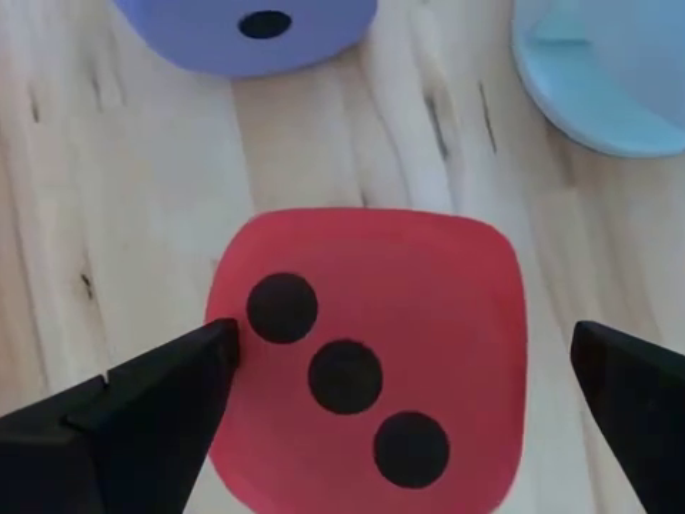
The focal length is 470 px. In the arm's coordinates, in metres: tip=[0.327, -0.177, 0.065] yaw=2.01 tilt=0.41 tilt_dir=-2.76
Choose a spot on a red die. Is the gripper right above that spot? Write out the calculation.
Red die: at (370, 359)
Where the gripper would land: (408, 338)
Error right in the picture ≈ -0.010 m
Error up in the picture ≈ -0.004 m
Picture right, in the arm's axes = (cos(yaw), sin(yaw)) = (cos(2.01), sin(2.01)) = (-0.425, 0.905)
Picture up, in the arm's axes = (-sin(yaw), cos(yaw)) = (-0.905, -0.425)
Move = error right × picture right + error up × picture up = -0.010 × (-0.425, 0.905) + (-0.004) × (-0.905, -0.425) = (0.008, -0.007) m
New position = tip + move = (0.327, -0.177) + (0.008, -0.007) = (0.335, -0.184) m
Length of the move = √(0.008² + (-0.007)²) = 0.011 m
Lined up (within 0.02 m)? 0.011 < 0.02, so yes
